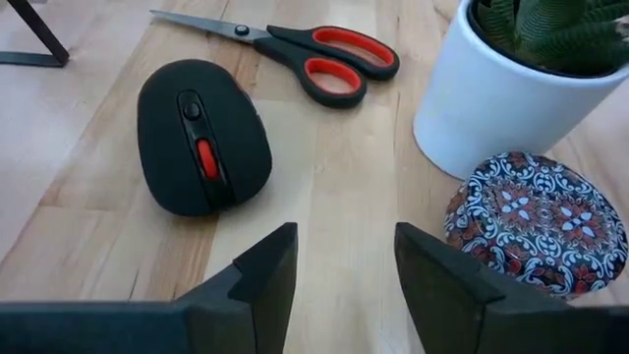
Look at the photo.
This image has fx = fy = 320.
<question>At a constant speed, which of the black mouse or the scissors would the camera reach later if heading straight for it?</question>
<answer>the scissors</answer>
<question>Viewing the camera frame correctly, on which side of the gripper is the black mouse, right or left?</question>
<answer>left</answer>
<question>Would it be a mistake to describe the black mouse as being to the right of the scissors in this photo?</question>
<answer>yes</answer>
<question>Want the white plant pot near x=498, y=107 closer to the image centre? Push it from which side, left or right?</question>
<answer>right</answer>
